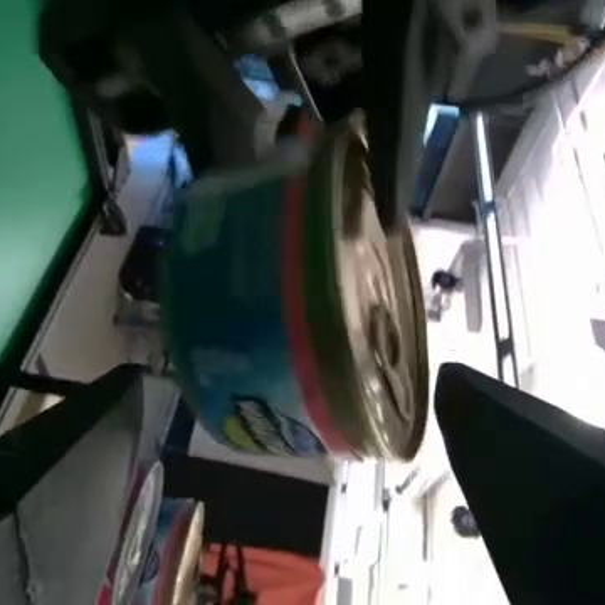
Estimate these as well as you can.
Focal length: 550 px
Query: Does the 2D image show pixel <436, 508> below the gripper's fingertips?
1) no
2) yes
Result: 2
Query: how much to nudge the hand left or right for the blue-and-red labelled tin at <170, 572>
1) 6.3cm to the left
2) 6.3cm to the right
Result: 1
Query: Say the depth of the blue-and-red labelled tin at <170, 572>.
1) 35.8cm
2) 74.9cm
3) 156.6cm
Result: 1
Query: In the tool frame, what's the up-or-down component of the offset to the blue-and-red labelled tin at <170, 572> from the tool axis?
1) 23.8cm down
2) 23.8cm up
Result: 1
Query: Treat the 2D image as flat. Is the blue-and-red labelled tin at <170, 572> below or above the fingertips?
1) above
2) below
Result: 2
